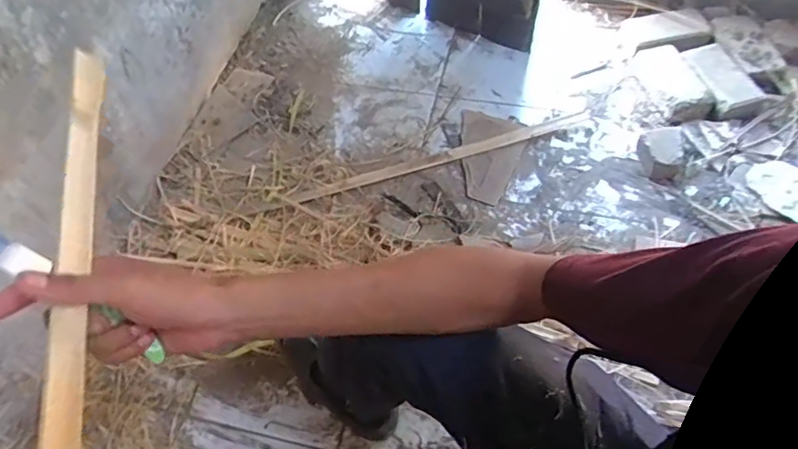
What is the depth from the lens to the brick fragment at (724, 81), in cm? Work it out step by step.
Opposite edges: (708, 44), (746, 118)
Real size across the line of sight ~ 21.2 cm
Size in pixels = sqrt((746 - 708)**2 + (118 - 44)**2) = 83 px
Focal length ~ 560 px
Depth = focal length * real size / size in pixels = 560 * 21.2 / 83 = 143.0 cm
